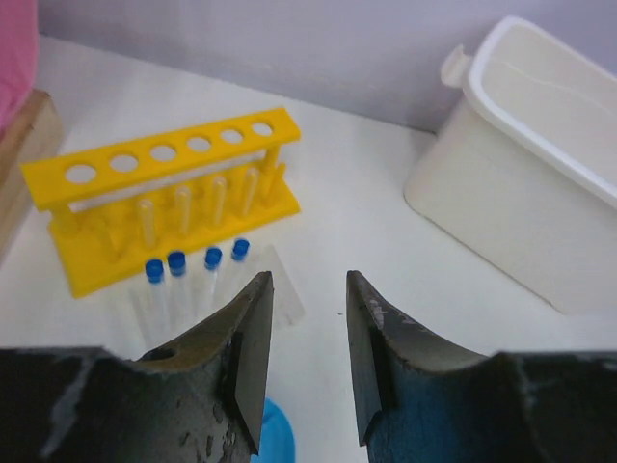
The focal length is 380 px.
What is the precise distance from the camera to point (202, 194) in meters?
0.393

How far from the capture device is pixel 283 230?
41.8 centimetres

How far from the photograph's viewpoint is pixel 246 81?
520 millimetres

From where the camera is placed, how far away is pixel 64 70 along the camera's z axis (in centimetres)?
43.4

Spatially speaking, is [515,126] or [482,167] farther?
[482,167]

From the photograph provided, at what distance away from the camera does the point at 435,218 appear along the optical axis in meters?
0.476

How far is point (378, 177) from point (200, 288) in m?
0.274

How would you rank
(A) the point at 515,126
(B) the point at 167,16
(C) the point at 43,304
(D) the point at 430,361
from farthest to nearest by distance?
(B) the point at 167,16 > (A) the point at 515,126 > (C) the point at 43,304 > (D) the point at 430,361

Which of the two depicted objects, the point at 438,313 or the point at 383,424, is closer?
the point at 383,424

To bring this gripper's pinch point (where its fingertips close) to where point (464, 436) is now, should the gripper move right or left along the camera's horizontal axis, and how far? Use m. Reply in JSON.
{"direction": "right", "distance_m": 0.020}

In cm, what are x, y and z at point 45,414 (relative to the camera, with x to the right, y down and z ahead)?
(-2.3, 1.5, 3.1)

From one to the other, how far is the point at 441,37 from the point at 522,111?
159mm

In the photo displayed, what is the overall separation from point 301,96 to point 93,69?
0.265m

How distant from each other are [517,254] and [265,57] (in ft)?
1.326

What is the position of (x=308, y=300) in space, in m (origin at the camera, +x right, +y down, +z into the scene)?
(-0.007, 0.071, 0.384)

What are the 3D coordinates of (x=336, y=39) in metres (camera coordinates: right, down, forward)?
(0.029, -0.245, 0.479)

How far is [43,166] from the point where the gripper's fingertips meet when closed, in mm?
243

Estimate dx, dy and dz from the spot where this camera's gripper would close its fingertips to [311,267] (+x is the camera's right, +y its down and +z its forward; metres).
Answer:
(0.000, 0.020, 0.256)

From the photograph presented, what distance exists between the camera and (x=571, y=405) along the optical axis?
3.2 cm

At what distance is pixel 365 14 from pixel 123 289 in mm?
409

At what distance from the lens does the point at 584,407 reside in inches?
1.24

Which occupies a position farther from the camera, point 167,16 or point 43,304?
point 167,16

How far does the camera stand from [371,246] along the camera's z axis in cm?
44.2

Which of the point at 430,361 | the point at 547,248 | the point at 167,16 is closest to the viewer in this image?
the point at 430,361

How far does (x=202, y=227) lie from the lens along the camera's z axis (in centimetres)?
37.5

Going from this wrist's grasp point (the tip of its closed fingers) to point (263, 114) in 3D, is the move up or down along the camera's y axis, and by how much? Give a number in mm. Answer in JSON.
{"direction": "up", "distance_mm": 133}

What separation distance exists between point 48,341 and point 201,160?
0.191 meters
